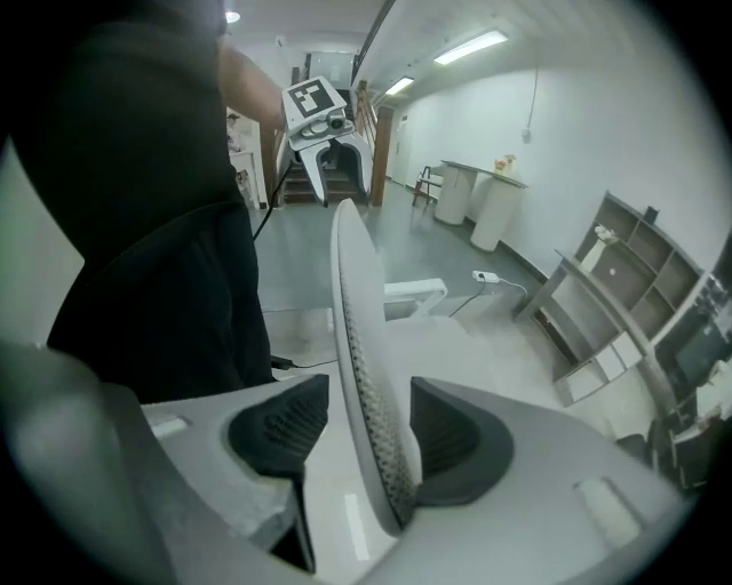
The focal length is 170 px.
In terms of distance to the camera, between pixel (501, 224) and pixel (301, 211) the larger belongs to pixel (301, 211).
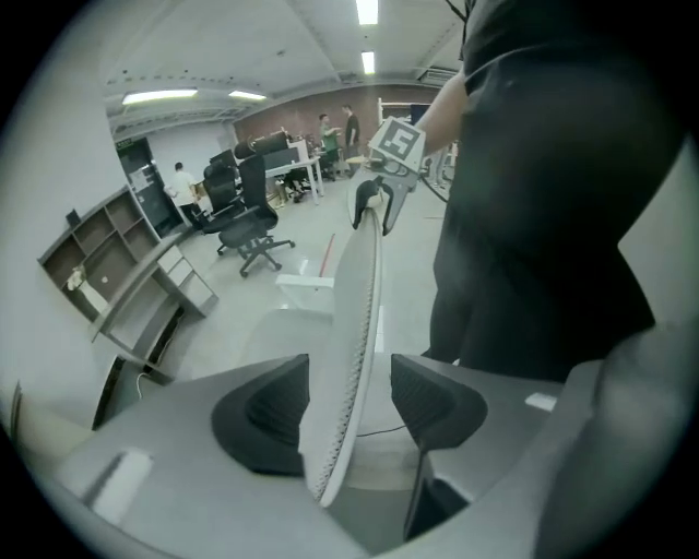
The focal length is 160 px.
In terms of distance to the camera, between pixel (234, 229) and pixel (435, 232) the larger belongs to pixel (435, 232).
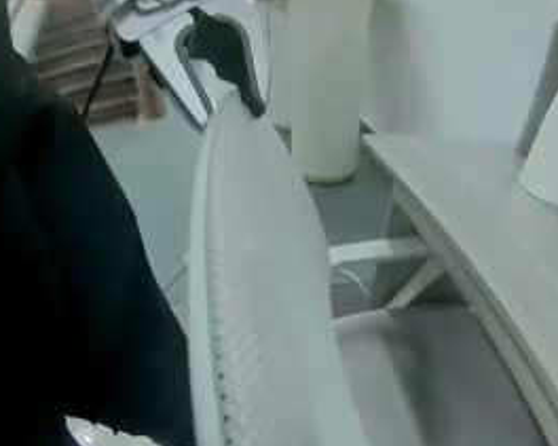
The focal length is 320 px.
In terms of distance to the camera, between pixel (499, 229) and pixel (396, 53) the larger belongs to pixel (396, 53).
